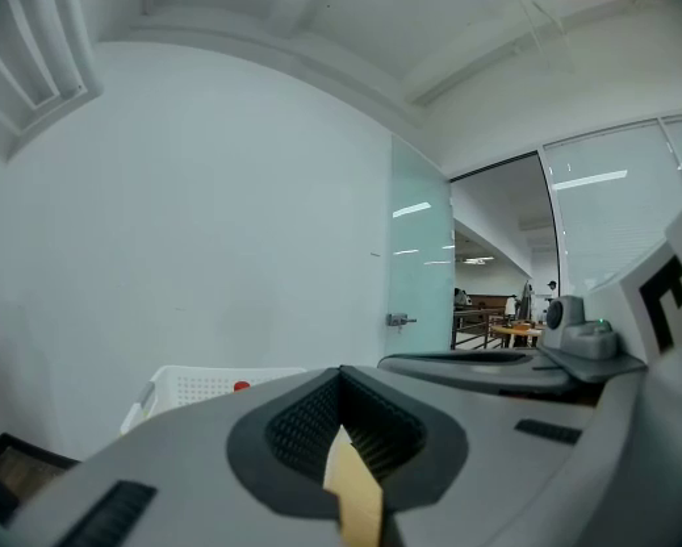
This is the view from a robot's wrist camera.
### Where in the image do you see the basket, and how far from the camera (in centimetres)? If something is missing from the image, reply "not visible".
(188, 387), 36.7 centimeters

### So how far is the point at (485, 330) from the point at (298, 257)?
377.4 centimeters

